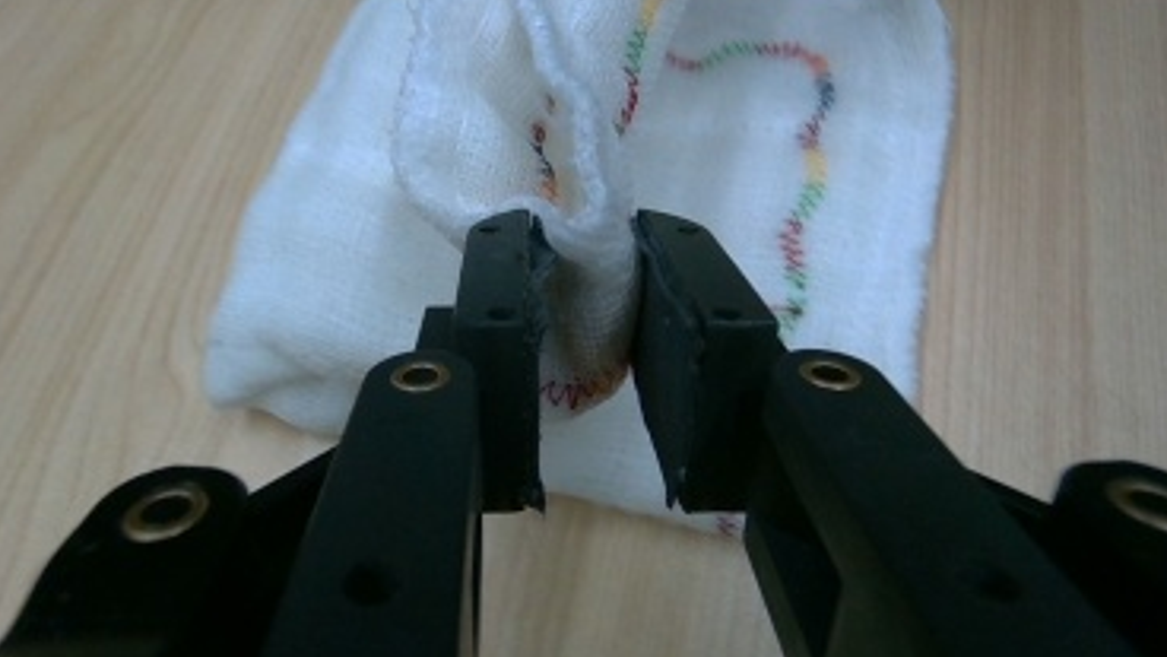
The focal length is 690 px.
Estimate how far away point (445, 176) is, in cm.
10.0
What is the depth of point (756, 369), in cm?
7.6
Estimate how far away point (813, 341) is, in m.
0.150
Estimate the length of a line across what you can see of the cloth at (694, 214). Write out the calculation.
Physical size ~ 16.0 cm
Edges: (301, 114), (925, 274)
Size in the image = sqrt((925 - 301)**2 + (274 - 114)**2) = 644 px
